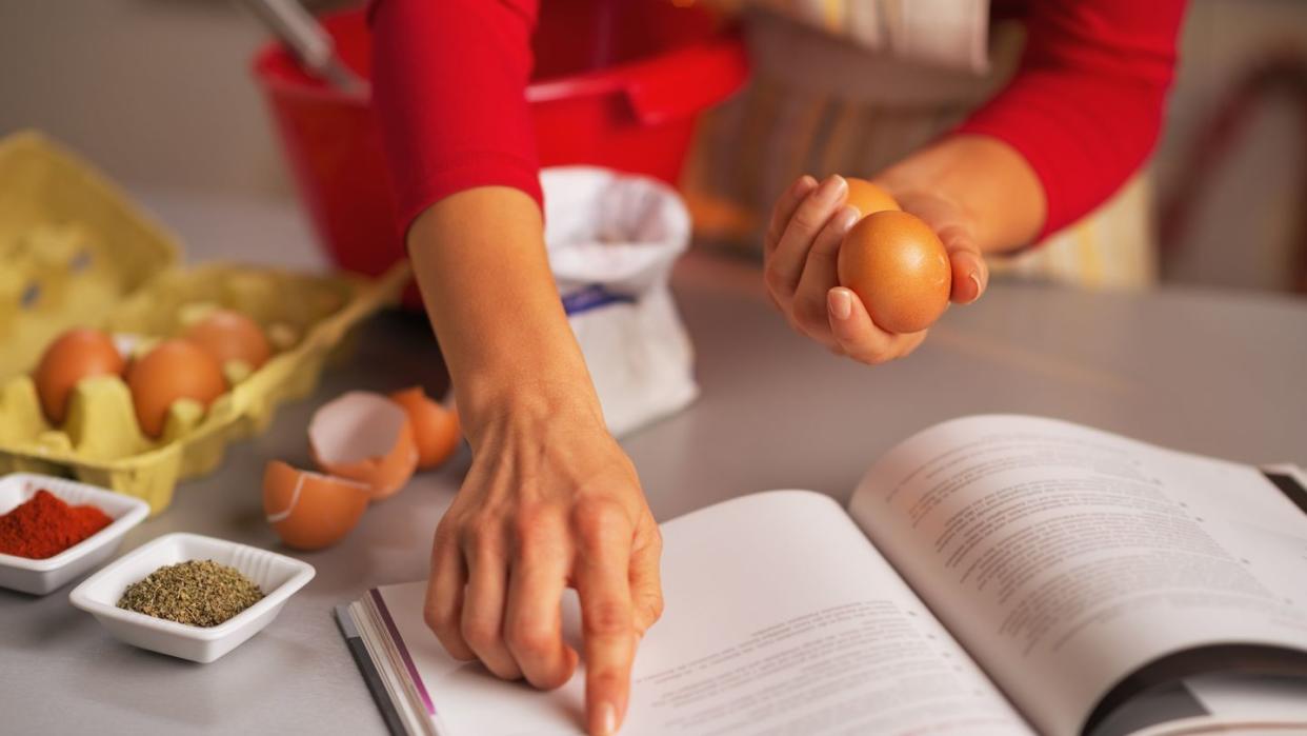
### what is distance of the white bowl at column 188, row 636 to the camera
That's 27.5 inches.

### Does the broken eggshell at column 365, row 442 appear closer to the camera than the brown egg at column 897, row 270 in this picture? Return a boolean.
False

### Could you check which is nearer to the camera, the spot at column 950, row 455 or the spot at column 1112, row 137?
That would be the spot at column 950, row 455.

